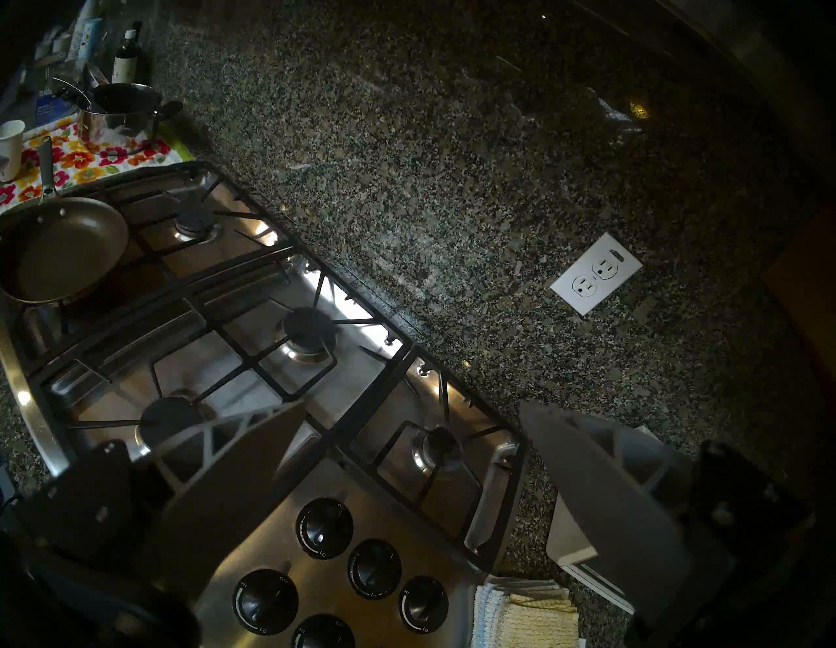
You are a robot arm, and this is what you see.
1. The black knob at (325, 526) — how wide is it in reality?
Around 6.6 cm
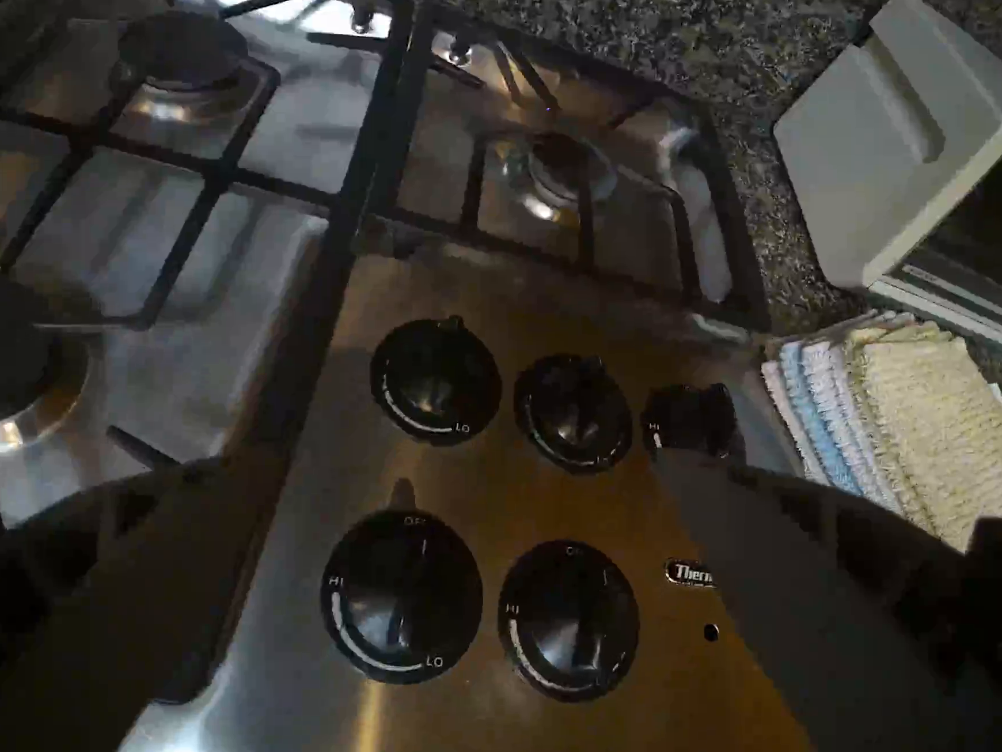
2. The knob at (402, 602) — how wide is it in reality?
Around 6.7 cm
